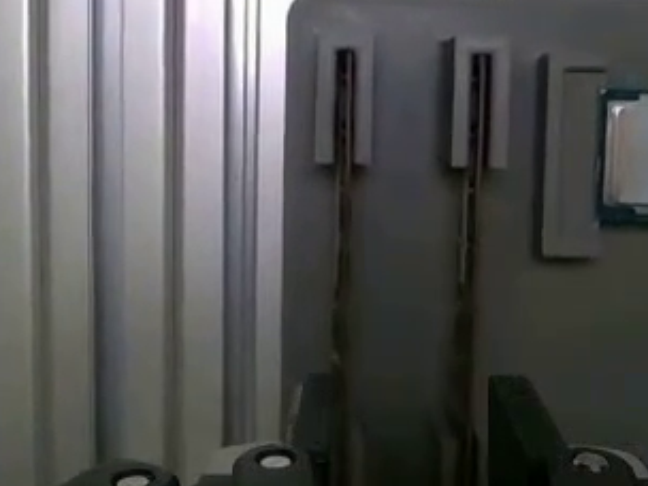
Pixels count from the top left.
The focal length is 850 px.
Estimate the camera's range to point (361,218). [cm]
24.1 cm
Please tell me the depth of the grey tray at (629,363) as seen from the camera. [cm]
24.8 cm
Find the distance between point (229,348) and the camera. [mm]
256 mm
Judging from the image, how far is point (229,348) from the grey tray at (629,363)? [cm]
11.9 cm
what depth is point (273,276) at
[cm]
25.2 cm
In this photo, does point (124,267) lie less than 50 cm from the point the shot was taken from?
yes
